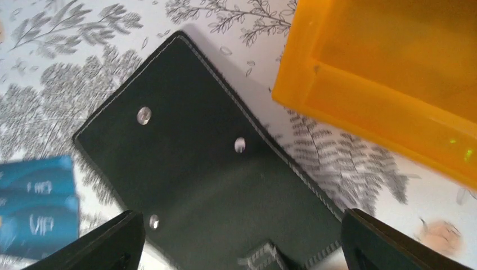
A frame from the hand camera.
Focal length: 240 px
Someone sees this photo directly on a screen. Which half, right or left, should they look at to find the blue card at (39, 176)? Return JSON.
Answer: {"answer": "left"}
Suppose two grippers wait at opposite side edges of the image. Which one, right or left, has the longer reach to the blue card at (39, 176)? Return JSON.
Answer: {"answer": "right"}
